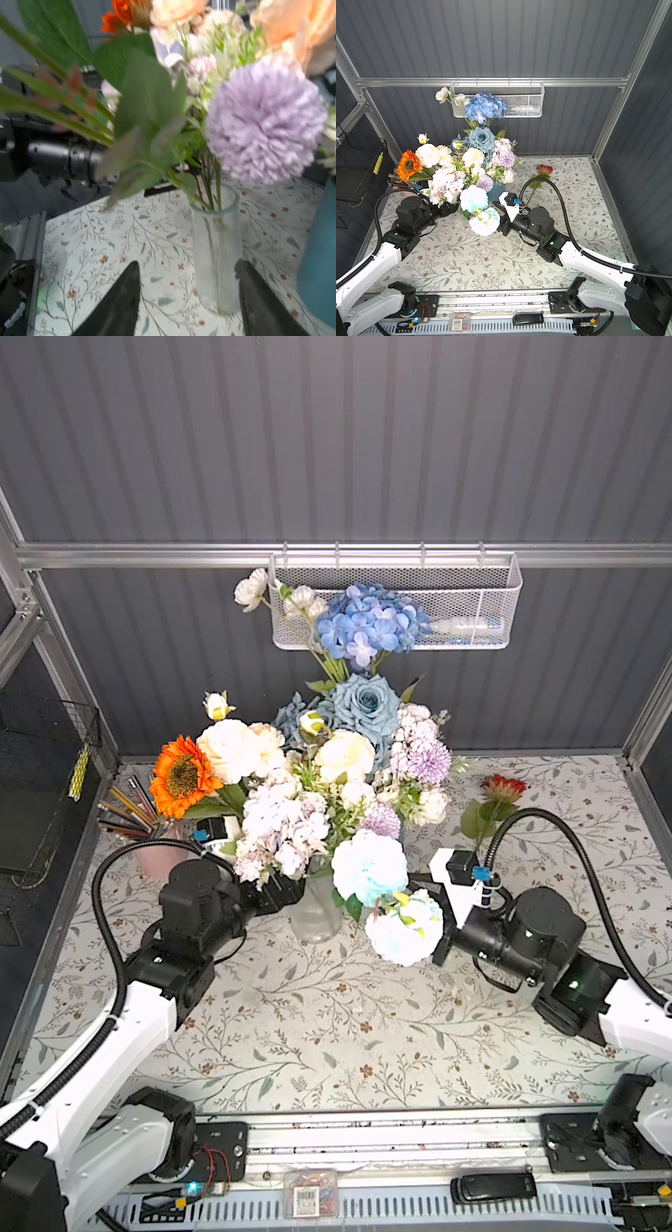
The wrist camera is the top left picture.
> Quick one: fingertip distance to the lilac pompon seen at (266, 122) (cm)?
7.9 centimetres.
